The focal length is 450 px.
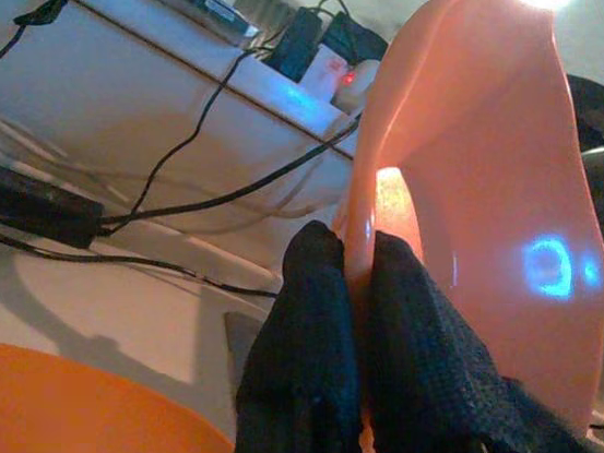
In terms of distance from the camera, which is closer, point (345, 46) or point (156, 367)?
point (156, 367)

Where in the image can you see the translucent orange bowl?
(482,174)

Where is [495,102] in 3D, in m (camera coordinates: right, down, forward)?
(0.078, -0.050, 0.174)

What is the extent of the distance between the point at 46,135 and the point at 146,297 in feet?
0.631

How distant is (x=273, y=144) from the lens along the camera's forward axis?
18.94 inches

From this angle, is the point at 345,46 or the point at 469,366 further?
the point at 345,46

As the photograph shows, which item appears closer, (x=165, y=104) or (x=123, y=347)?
(x=123, y=347)

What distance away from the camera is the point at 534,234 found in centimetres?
20.3

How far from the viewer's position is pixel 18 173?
1.408 ft

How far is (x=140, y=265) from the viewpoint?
0.458 metres

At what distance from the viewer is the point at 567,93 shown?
17.9 cm

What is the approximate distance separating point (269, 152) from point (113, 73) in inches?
6.81

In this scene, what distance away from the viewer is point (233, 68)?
443 millimetres

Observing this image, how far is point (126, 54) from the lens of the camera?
1.398 feet

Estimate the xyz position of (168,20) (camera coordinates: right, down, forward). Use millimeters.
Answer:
(-129, -199, 420)

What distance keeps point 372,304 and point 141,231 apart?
0.443 meters

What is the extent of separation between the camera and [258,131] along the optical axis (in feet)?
1.550

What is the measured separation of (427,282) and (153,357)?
1.004 feet
